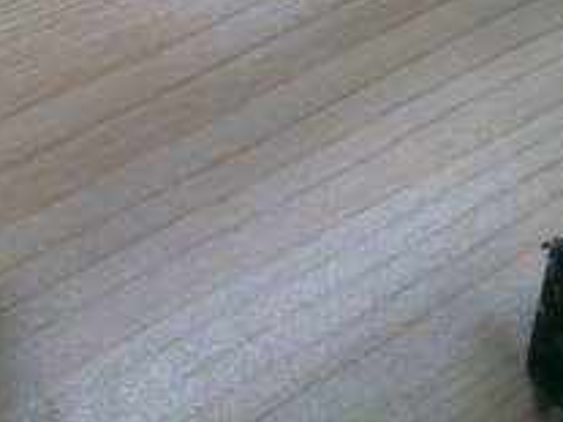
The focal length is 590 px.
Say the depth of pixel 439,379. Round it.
About 4 inches
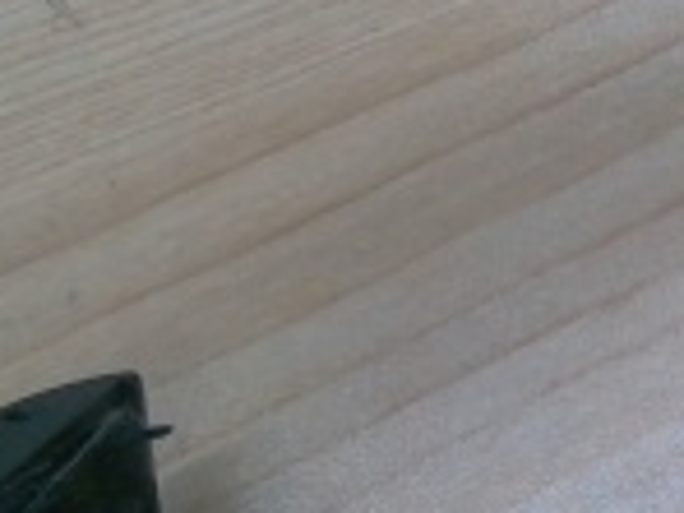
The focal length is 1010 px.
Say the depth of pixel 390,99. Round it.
About 5 inches
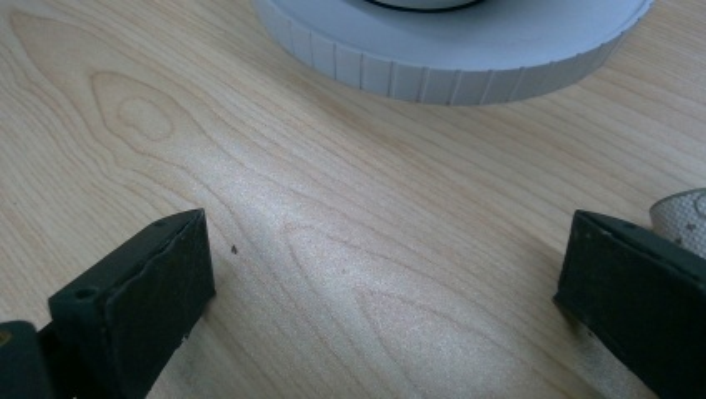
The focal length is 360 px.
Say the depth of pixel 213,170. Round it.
About 4 inches
